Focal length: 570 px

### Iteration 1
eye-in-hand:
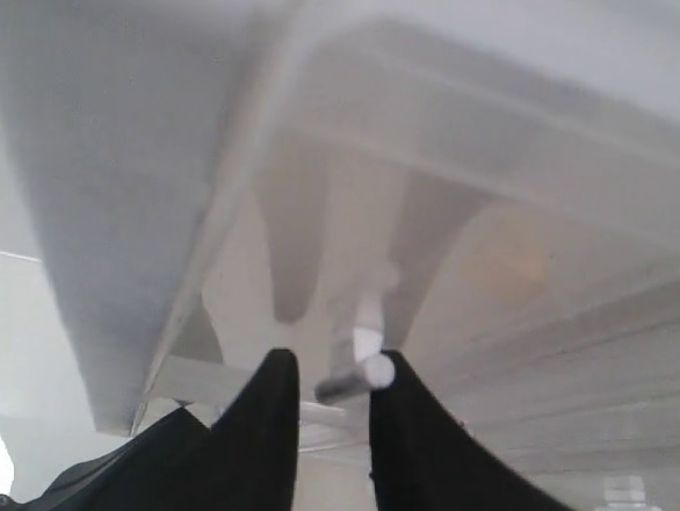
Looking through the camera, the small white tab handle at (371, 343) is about 11.0 centimetres away.
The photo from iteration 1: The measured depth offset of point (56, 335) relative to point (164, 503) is 78.9 centimetres.
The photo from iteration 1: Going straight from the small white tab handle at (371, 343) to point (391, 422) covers 2.0 centimetres.

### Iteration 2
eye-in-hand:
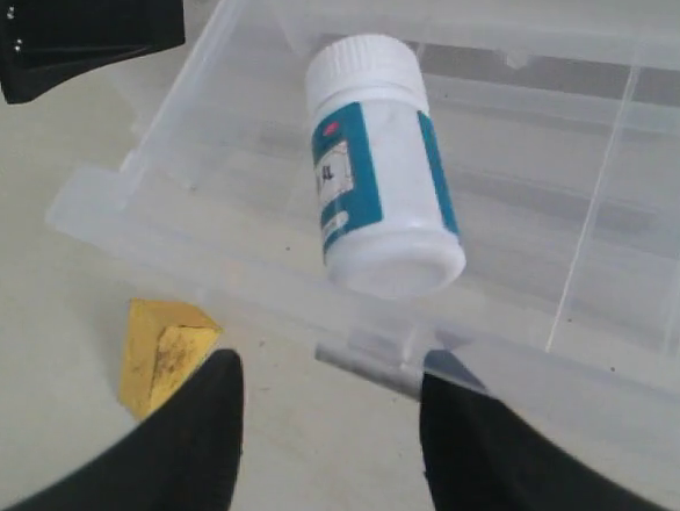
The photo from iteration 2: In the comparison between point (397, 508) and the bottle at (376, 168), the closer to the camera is the bottle at (376, 168).
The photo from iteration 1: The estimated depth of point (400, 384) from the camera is 10.0 centimetres.
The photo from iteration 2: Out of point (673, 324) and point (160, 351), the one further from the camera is point (160, 351).
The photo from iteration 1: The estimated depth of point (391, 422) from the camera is 9.2 centimetres.
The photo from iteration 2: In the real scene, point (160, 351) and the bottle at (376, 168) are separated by 26.3 centimetres, point to point.
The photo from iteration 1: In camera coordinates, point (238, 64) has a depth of 4.8 centimetres.
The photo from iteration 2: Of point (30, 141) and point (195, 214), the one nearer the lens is point (195, 214).
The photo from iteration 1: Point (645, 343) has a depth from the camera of 9.6 centimetres.
